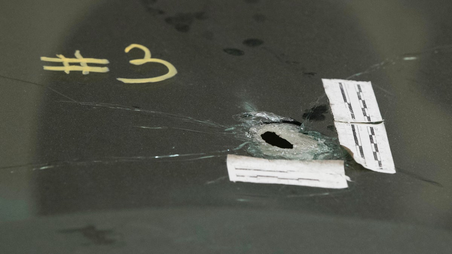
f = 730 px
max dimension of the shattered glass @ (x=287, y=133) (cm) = 5.2
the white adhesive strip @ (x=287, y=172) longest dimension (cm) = 4.9
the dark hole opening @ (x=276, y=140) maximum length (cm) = 1.4
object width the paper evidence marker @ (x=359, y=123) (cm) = 2.0
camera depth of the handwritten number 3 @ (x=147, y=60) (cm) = 35.1
